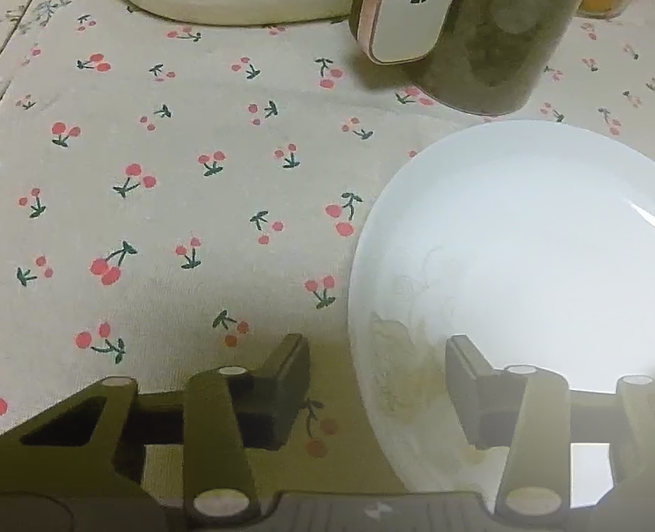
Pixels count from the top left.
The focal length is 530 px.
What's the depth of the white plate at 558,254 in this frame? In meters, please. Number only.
0.190
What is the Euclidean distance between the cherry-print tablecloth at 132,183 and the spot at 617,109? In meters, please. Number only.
0.247
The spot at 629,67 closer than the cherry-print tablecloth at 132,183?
No
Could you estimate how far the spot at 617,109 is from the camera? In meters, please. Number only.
0.250
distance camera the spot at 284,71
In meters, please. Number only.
0.228
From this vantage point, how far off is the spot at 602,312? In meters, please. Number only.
0.182
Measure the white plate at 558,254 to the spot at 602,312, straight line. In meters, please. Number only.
0.029
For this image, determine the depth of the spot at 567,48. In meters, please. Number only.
0.267
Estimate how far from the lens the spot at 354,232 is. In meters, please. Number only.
0.192
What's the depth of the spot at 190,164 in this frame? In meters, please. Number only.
0.198
